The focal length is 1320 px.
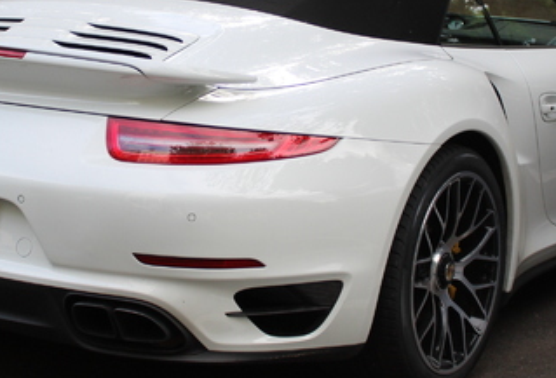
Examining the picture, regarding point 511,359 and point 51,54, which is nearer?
point 51,54

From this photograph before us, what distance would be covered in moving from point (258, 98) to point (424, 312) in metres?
0.82

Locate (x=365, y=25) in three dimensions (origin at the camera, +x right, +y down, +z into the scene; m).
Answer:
(0.26, -0.49, 3.91)

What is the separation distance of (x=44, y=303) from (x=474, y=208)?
4.38 ft

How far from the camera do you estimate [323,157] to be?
3.31m

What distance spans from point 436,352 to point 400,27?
984 millimetres

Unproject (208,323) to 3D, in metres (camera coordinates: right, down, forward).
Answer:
(-0.17, 0.33, 3.24)

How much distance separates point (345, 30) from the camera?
12.7ft

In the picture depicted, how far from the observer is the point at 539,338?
4.43m

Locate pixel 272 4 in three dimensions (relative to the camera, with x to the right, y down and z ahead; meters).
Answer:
(-0.02, -0.55, 3.87)

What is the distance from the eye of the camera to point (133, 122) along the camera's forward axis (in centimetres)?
326

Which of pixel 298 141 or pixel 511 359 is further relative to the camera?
pixel 511 359

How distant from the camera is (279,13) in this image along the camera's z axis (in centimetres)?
382

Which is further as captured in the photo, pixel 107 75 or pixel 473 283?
pixel 473 283

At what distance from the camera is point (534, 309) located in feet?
15.7

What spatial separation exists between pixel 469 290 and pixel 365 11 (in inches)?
34.9

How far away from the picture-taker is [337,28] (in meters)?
3.85

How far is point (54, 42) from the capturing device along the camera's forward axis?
3584 millimetres

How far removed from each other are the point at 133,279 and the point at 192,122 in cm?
41

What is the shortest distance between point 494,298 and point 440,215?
1.55 ft

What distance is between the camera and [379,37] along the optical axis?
3.91 metres
